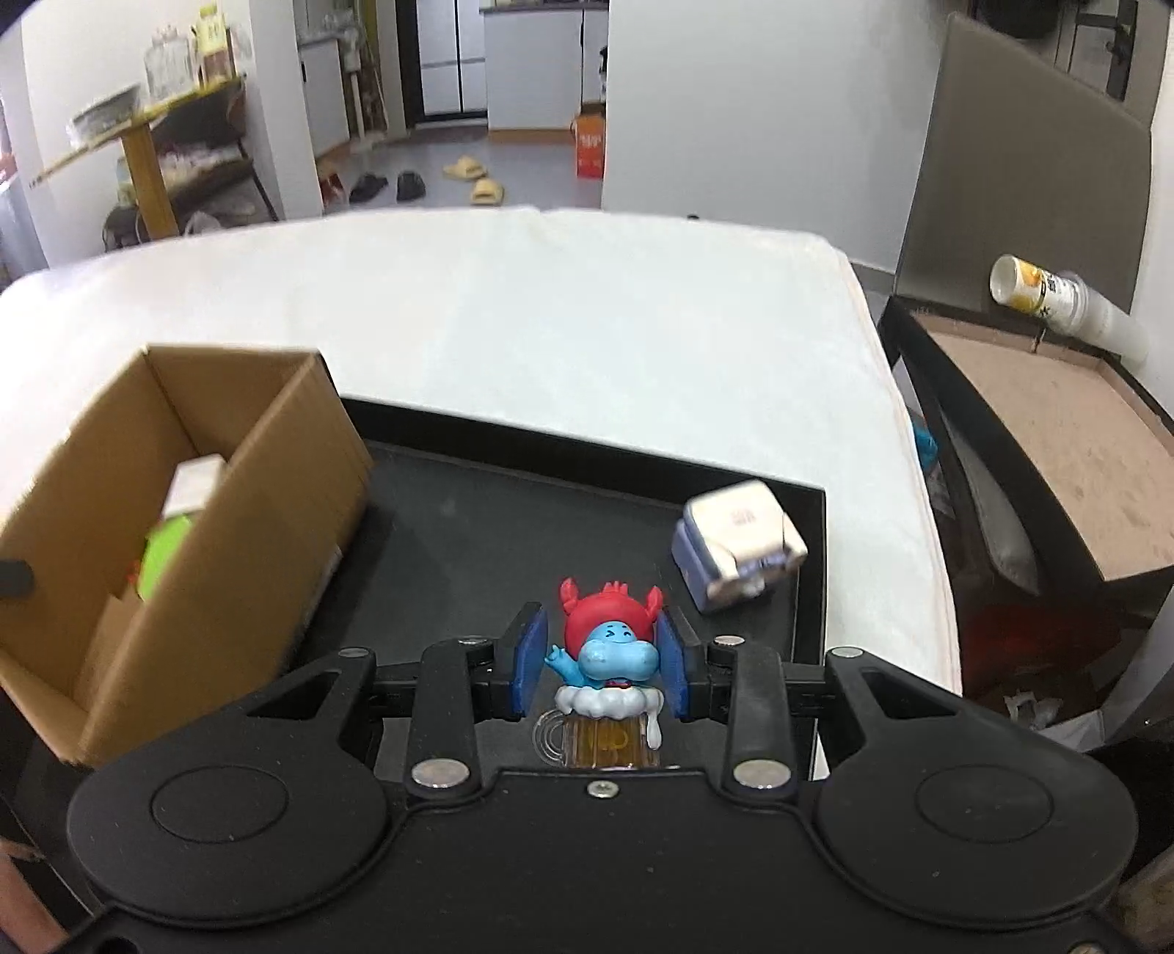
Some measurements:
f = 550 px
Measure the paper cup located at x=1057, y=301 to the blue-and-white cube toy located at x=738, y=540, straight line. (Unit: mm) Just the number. 591
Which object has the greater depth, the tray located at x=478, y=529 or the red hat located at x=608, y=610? tray
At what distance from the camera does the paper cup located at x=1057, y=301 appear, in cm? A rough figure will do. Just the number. 46
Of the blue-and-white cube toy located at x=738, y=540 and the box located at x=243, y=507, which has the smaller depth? box
